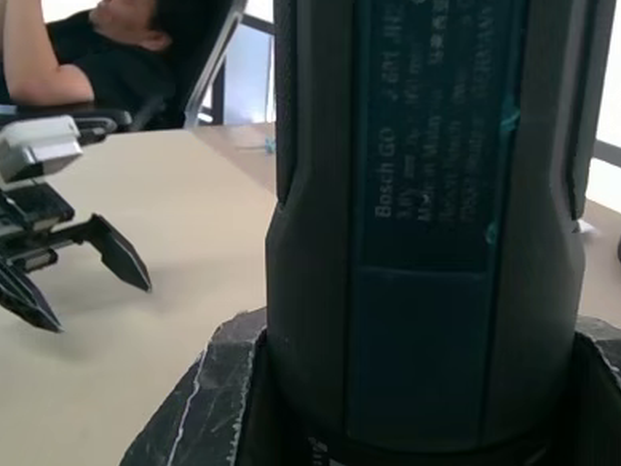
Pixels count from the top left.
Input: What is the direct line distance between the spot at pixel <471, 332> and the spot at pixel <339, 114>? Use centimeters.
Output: approximately 2.6 cm
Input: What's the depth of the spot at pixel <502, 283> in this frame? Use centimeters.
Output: approximately 6.2 cm
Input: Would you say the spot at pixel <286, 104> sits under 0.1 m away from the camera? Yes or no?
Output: yes
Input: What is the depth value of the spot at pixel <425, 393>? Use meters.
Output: approximately 0.066 m
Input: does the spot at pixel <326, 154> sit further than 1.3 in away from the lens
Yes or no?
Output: yes
